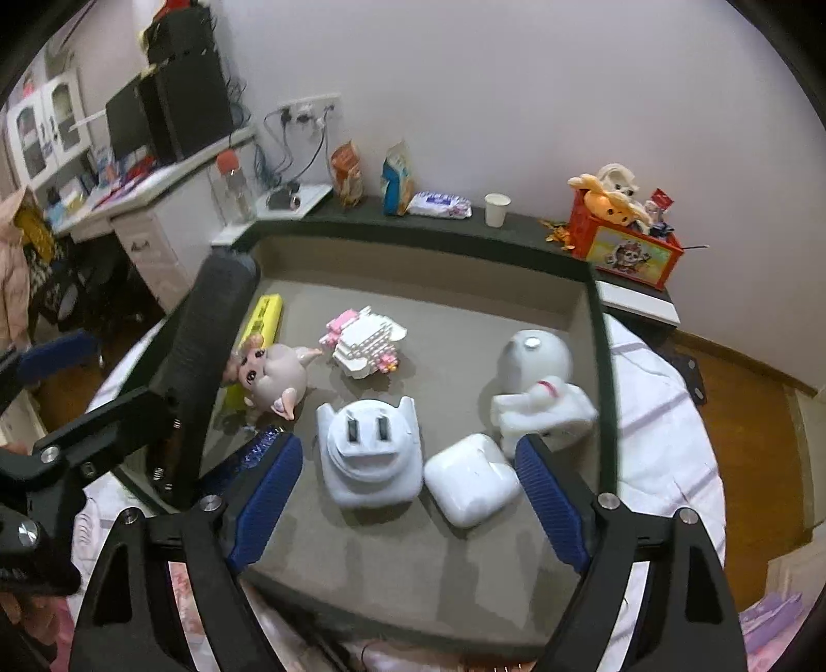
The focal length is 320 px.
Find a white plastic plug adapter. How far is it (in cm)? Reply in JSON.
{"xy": [368, 455], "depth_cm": 12.4}
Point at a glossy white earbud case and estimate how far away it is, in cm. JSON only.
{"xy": [473, 478], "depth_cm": 14.5}
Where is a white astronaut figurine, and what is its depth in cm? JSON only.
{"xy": [537, 385], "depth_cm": 14.2}
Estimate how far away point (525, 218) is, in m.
0.926
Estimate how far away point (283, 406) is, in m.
0.163
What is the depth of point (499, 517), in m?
0.151
